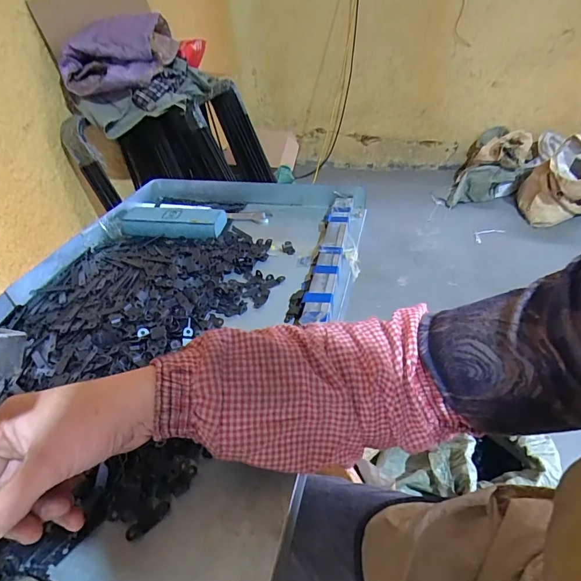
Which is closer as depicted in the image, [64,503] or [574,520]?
[574,520]

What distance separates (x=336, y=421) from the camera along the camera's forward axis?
11.70 inches

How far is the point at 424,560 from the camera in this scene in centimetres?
41.5

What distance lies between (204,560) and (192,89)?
1.449m

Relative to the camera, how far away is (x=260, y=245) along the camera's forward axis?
0.591m

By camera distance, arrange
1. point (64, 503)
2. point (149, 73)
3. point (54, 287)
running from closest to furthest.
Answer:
1. point (64, 503)
2. point (54, 287)
3. point (149, 73)

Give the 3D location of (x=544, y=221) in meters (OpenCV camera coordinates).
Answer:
(1.350, -0.367, 2.083)

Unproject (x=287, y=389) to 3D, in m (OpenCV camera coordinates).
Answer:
(-0.002, 0.074, 0.291)

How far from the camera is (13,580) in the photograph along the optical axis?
0.259 m

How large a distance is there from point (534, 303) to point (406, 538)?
0.313 m

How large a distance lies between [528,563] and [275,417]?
29.2 centimetres

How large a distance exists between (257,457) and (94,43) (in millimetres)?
1396

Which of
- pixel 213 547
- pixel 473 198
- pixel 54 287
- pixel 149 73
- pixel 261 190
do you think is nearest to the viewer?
pixel 213 547

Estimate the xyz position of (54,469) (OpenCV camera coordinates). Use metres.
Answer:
(-0.140, 0.106, 0.231)

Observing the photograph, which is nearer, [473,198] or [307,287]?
[307,287]

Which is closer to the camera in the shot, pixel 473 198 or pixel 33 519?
pixel 33 519

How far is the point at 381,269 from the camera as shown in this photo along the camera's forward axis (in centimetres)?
178.9

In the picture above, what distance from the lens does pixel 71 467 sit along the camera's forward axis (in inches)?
9.33

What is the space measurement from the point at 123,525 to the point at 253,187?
0.538 m

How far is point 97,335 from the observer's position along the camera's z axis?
43.6 cm

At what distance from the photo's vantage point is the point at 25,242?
127.3 centimetres

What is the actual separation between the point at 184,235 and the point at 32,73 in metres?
1.037

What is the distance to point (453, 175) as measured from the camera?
251.6 cm
